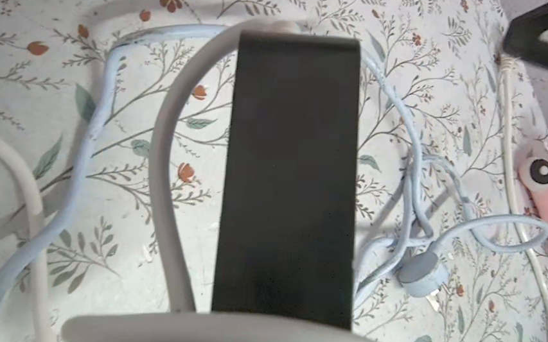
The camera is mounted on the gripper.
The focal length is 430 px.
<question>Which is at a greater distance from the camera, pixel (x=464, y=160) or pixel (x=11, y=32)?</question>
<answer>pixel (x=464, y=160)</answer>
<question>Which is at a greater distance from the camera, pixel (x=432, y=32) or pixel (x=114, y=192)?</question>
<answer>pixel (x=432, y=32)</answer>
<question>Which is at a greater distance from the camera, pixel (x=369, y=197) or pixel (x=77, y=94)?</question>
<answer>pixel (x=369, y=197)</answer>
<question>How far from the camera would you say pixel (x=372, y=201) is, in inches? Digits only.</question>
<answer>13.7</answer>
